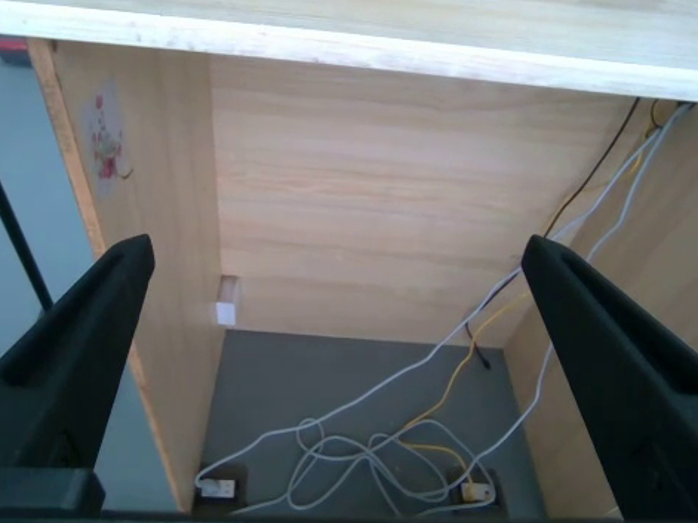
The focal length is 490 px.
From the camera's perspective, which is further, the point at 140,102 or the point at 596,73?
the point at 140,102

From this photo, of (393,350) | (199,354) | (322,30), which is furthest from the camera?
(393,350)

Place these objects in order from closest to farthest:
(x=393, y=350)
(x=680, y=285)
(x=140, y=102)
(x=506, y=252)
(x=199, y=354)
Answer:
(x=140, y=102), (x=680, y=285), (x=199, y=354), (x=506, y=252), (x=393, y=350)

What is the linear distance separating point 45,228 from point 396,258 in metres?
1.066

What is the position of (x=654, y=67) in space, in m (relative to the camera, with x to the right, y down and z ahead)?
(0.163, -0.104, 0.286)

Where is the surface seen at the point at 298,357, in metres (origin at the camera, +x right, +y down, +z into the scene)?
(-0.127, 0.242, 1.229)

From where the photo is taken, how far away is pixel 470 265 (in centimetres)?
112.7

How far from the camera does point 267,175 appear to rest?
3.056ft

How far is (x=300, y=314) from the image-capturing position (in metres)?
1.222

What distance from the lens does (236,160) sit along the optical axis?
0.906 m

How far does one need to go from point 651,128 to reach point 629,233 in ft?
0.588

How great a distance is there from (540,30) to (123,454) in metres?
1.083

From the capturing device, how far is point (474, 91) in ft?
2.777

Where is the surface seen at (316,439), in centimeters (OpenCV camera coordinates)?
(-7.5, 40.0, 110.7)

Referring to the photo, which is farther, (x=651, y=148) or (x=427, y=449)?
(x=427, y=449)

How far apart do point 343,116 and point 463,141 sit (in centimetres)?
21.9

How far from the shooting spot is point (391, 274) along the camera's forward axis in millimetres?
1137

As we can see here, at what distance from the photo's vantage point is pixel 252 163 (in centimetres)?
91.1

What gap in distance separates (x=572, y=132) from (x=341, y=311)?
62.1cm

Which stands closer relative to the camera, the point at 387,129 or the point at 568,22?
the point at 568,22

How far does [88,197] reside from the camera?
1.207 ft

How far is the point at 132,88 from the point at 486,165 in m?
0.670

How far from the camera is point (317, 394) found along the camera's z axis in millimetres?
1175
